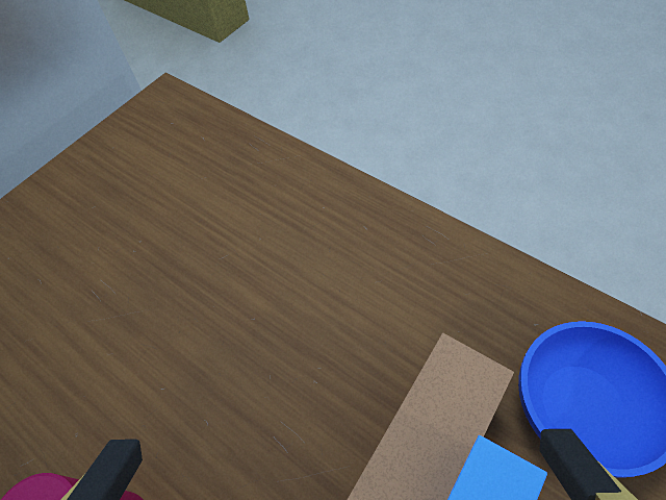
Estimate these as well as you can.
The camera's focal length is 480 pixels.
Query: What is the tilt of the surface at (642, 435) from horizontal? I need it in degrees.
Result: 44
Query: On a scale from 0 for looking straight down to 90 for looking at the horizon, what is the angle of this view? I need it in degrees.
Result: 32
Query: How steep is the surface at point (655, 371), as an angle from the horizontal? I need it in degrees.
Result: 81
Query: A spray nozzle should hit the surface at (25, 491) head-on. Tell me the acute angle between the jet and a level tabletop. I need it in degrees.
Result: 90
